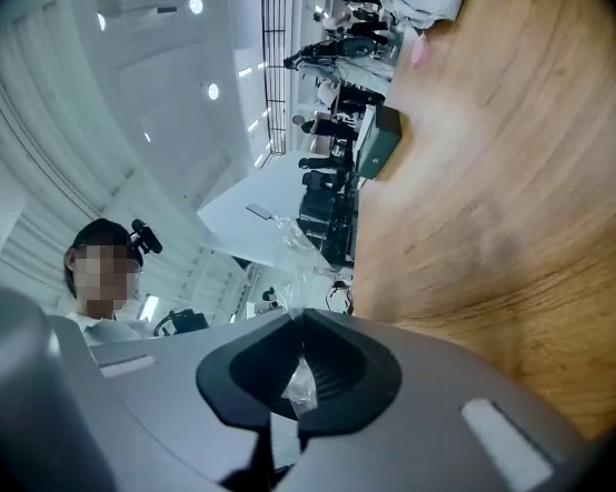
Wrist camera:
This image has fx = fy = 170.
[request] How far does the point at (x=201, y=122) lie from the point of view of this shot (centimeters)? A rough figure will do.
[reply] 427 cm.
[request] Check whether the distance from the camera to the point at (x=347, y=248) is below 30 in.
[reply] No.
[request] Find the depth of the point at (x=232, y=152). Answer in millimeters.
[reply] 6207 mm.
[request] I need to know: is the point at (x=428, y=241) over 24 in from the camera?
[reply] No.
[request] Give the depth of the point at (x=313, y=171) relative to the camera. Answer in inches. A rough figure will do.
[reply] 130 in.
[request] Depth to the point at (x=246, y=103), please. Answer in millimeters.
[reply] 4830 mm.
